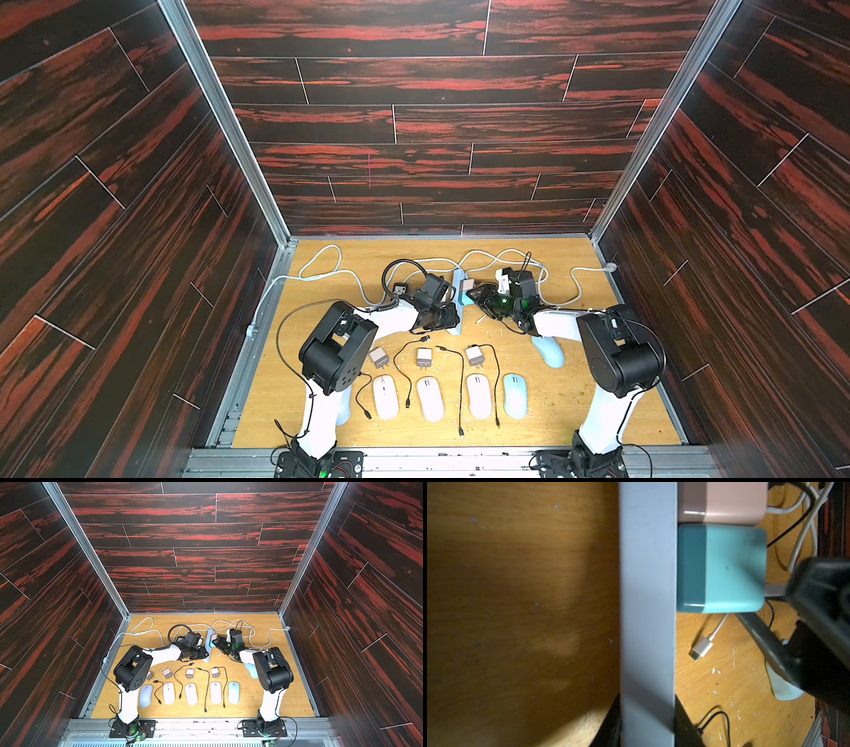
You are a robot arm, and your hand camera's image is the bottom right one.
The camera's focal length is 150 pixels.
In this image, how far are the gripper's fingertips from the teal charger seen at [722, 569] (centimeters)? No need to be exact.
8 centimeters
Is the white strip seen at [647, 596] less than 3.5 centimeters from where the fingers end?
no
